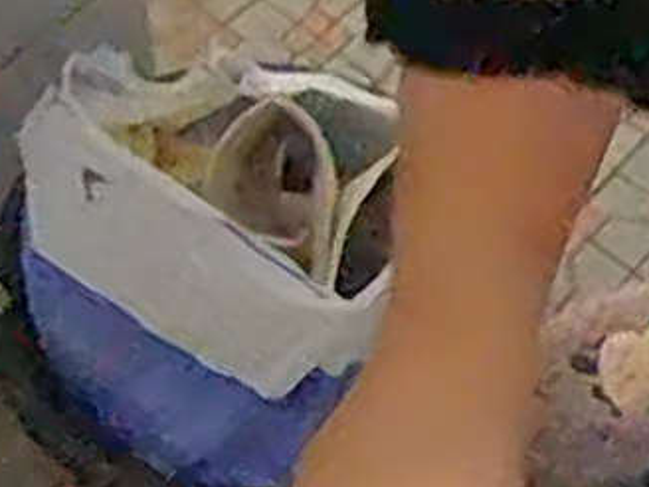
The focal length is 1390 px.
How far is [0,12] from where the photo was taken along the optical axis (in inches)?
29.31

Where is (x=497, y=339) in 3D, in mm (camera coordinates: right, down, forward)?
(50, 28, 401)

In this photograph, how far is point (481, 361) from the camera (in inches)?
15.83

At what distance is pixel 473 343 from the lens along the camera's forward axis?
1.317 ft

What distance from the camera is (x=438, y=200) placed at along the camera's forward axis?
39.6cm

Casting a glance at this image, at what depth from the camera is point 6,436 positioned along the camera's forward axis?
33.82 inches

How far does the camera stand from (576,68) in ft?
1.203

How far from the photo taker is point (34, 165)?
62.1 cm

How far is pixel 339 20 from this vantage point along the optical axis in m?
1.113

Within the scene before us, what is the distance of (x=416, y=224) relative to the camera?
15.73 inches

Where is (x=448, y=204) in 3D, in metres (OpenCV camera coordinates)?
(0.035, -0.011, 0.396)

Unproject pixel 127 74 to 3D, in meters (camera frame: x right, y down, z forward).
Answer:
(-0.095, -0.082, 0.679)
